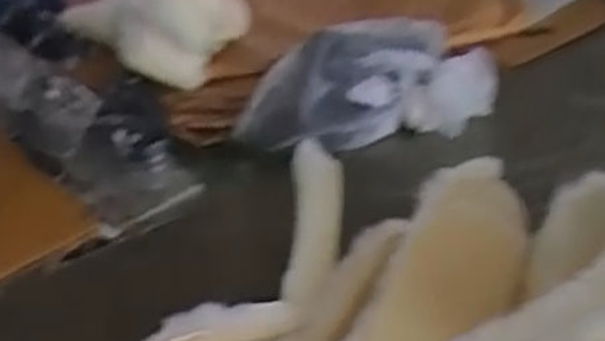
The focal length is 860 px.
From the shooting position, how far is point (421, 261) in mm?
459

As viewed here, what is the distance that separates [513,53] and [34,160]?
0.490 metres

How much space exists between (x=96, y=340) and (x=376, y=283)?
34.9 cm

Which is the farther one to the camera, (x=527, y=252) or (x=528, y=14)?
(x=528, y=14)

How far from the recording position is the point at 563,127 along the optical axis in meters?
0.850

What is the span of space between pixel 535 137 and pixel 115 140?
40.2 centimetres

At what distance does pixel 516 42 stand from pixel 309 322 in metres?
0.532

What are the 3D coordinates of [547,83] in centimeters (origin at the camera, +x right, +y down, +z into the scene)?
(24.7, -8.8, 86.0)

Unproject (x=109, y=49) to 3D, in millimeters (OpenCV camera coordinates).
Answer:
(-174, -108, 798)

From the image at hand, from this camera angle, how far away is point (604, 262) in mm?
314

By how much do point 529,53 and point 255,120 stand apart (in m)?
0.305

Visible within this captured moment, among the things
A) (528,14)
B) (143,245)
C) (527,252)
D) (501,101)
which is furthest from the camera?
(528,14)

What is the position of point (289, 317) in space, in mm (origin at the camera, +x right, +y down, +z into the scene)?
(-8, 88, 515)

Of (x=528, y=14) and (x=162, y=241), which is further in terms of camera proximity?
(x=528, y=14)

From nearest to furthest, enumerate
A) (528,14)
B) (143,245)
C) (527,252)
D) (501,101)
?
(527,252) → (143,245) → (501,101) → (528,14)

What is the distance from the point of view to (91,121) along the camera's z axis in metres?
0.811

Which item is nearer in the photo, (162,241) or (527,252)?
(527,252)

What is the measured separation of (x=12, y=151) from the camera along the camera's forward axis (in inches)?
34.42

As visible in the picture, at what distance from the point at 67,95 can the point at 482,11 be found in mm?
458

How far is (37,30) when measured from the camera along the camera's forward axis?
0.867 meters

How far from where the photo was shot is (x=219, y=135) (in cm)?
83.6

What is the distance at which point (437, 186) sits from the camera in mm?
481

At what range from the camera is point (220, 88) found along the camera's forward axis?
0.830 meters
